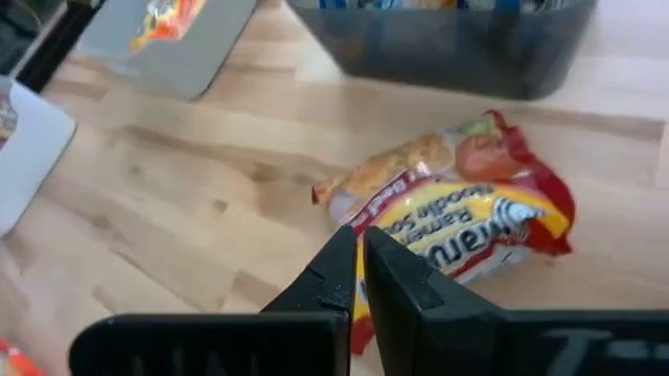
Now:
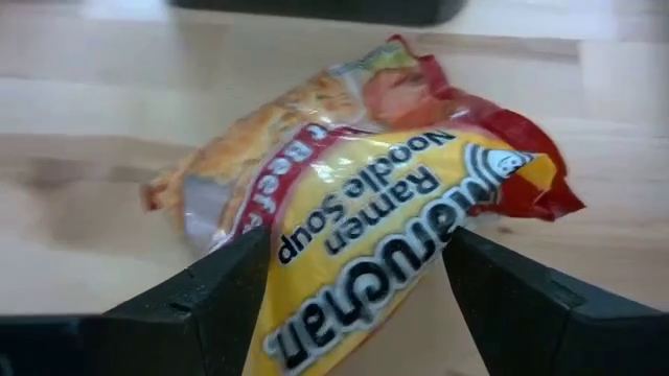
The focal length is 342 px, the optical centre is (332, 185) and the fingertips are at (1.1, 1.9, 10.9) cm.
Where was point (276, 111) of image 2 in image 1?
[393, 158]
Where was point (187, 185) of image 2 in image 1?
[336, 194]
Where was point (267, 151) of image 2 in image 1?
[383, 183]
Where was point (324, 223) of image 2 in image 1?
[401, 229]
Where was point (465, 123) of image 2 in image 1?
[522, 182]
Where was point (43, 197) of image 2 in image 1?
[258, 187]
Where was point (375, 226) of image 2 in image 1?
[429, 235]
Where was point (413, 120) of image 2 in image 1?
[485, 175]
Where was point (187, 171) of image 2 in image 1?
[338, 186]
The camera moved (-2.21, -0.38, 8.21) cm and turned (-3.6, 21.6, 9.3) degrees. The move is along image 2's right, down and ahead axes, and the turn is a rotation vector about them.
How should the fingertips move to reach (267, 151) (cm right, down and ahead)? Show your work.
In image 1: (383, 183)
Lens distortion: small, but the point shifts too little to triangulate reliably
Depth ~ 12.2 cm
Right of the camera = (x - centre x) * depth / focal length = (267 - 332) * 12.2 / 342 = -2.3 cm
Down from the camera = (y - centre y) * depth / focal length = (151 - 185) * 12.2 / 342 = -1.2 cm
Offset = (right, down, depth) - fingertips = (-2.3, -1.2, 12.2) - (1.1, 1.9, 10.9) = (-3.4, -3.1, 1.3) cm
Between the fingers? no
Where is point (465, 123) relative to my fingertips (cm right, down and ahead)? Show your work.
In image 1: (522, 182)
Lens distortion: small
Corrected for the turn = (522, 182) rotated by (3.6, -21.6, -9.3) degrees = (374, 144)
Parallax in x = 374 - 465 = -91 px
Pixels from centre = 374 - 332 = 42 px
Depth = (focal length * move right - pixels from centre * move ahead) / parallax = (342 * (-2.21) - 42 * 8.21) / (-91) = (-755.82 - 344.82) / (-91) = -1100.64 / (-91) = 12.1 cm
Right of the camera = (x - centre x) * depth / focal length = (465 - 332) * 12.1 / 342 = 4.7 cm
Down from the camera = (y - centre y) * depth / focal length = (123 - 185) * 12.1 / 342 = -2.2 cm
Offset = (right, down, depth) - fingertips = (4.7, -2.2, 12.1) - (1.1, 1.9, 10.9) = (3.6, -4.1, 1.2) cm
Between the fingers? no
